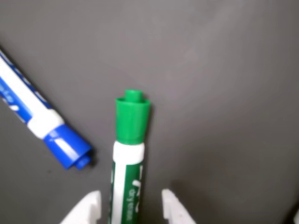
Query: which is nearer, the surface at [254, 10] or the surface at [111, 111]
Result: The surface at [254, 10]
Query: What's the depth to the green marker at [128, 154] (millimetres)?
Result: 89 mm
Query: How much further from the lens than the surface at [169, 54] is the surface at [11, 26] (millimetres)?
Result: 24 mm
